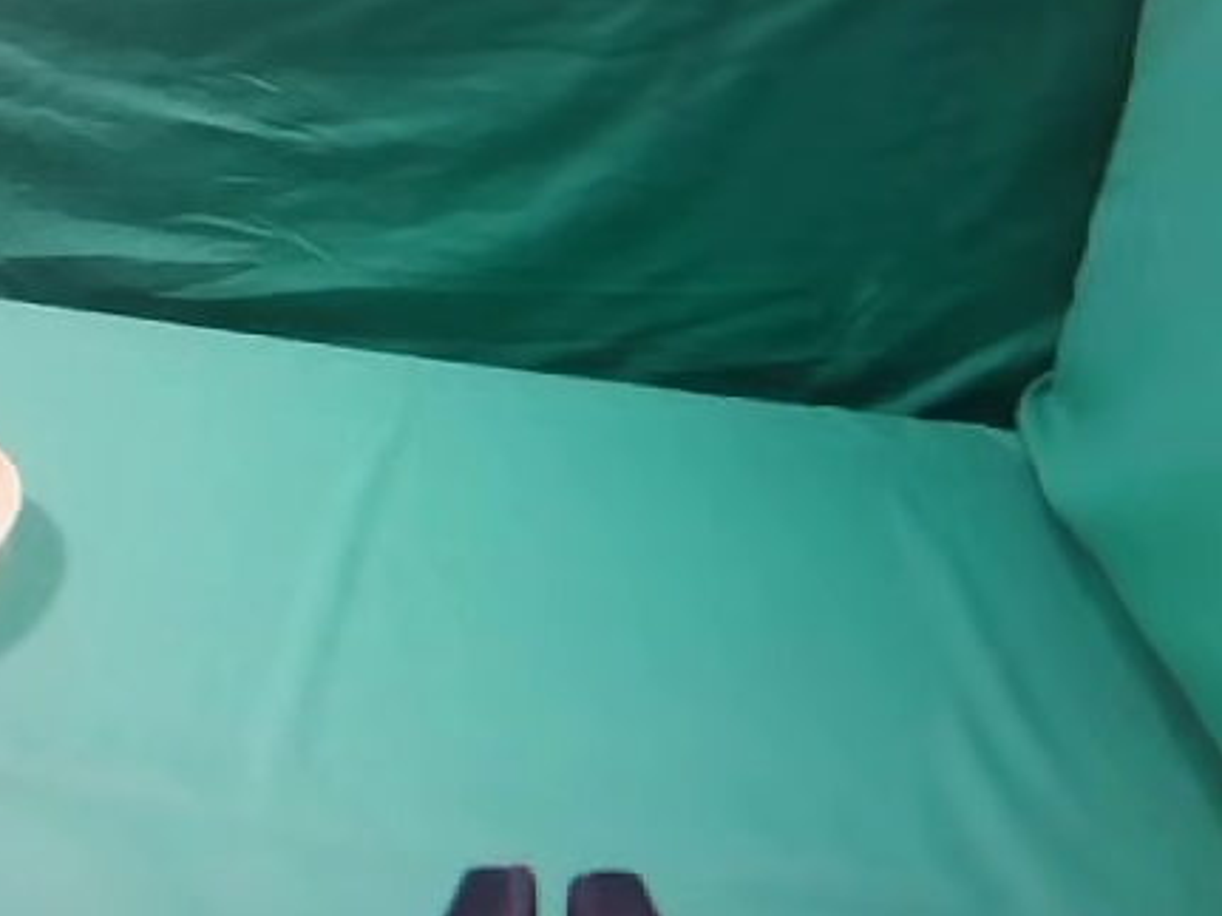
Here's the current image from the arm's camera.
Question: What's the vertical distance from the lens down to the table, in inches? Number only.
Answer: 12.0

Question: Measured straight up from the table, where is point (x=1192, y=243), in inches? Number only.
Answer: 5.4

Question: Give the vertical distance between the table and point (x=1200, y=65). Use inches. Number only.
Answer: 7.5

